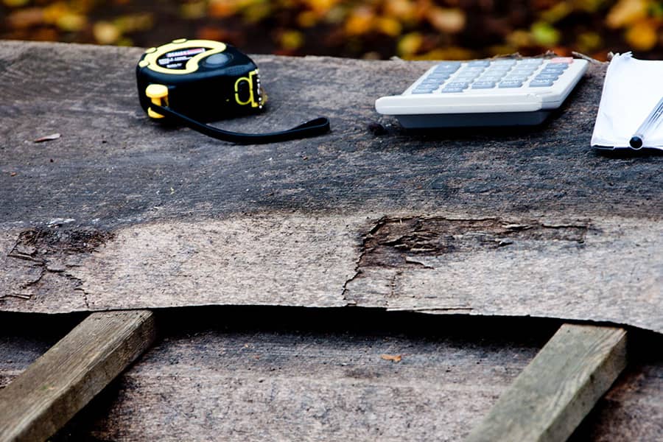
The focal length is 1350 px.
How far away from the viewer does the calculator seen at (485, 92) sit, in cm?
About 83.7 centimeters from the camera.
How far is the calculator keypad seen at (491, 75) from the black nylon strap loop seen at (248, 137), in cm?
Around 16.4 centimeters.
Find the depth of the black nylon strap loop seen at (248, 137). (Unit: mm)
Its depth is about 892 millimeters.
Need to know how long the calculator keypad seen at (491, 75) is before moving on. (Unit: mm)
Estimated 104 millimeters.
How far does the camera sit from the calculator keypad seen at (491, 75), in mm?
The camera is 872 millimeters from the calculator keypad seen at (491, 75).
